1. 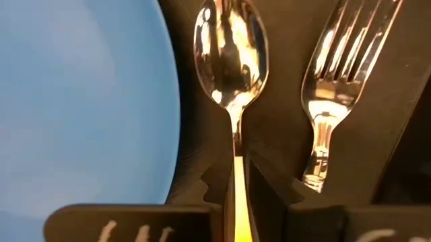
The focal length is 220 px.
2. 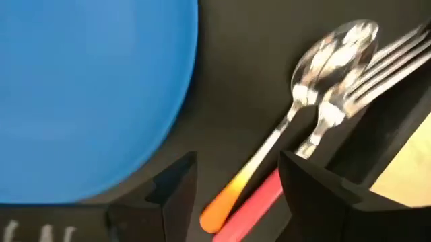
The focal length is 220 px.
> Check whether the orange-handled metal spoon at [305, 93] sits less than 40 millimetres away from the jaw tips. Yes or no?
no
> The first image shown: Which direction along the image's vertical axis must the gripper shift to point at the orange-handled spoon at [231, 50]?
up
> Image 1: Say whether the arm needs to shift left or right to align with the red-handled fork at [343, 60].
right
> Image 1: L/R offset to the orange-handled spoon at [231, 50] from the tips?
3 millimetres to the left
